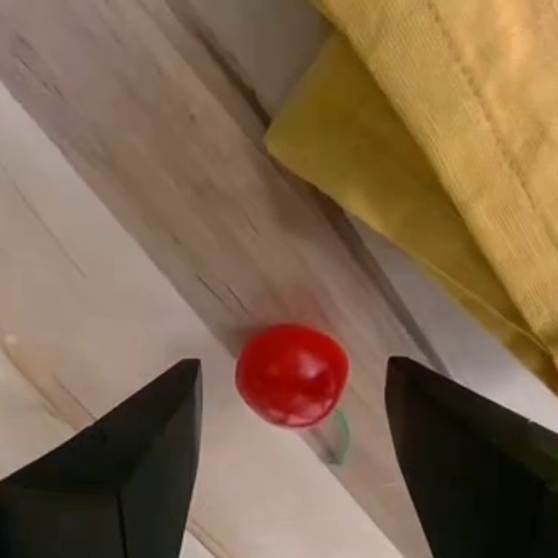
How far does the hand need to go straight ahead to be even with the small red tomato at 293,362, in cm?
0.7

